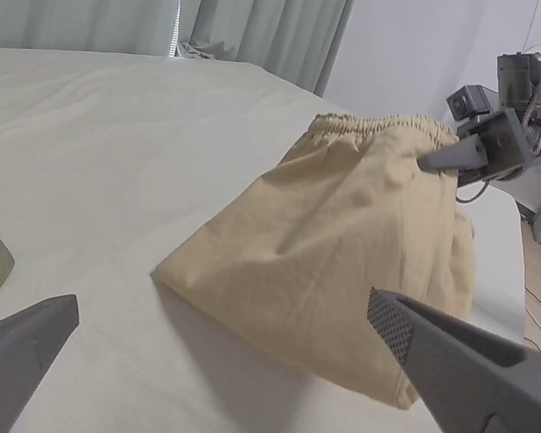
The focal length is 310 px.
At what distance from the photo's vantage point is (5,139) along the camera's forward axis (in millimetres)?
370

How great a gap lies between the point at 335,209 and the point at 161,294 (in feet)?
0.623

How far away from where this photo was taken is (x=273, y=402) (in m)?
0.263

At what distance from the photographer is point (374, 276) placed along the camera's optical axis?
0.673ft

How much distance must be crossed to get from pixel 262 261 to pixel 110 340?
0.149 meters

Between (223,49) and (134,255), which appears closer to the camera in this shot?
(134,255)

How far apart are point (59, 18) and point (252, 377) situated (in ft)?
4.020

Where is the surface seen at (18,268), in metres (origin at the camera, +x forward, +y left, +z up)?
(0.249, 0.240, -0.064)

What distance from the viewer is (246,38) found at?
5.118ft

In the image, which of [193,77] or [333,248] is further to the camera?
[193,77]

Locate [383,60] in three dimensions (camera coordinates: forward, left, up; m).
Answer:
(1.962, -0.822, 1.039)

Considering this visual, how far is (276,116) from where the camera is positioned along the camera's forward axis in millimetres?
907

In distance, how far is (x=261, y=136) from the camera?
28.63 inches

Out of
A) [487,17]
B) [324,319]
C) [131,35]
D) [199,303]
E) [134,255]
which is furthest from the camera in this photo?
[487,17]

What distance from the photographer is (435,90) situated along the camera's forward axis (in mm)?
1965

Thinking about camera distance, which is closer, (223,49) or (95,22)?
(95,22)

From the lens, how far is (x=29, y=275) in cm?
24.9

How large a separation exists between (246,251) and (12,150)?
0.389 metres

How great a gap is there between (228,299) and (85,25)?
118.8 centimetres

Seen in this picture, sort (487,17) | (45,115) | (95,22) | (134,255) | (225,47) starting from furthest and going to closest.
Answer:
(487,17) → (225,47) → (95,22) → (45,115) → (134,255)

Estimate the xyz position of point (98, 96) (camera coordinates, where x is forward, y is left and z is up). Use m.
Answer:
(0.616, 0.400, 0.269)

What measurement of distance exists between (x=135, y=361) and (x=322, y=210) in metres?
0.198

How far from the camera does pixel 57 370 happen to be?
20.6 centimetres
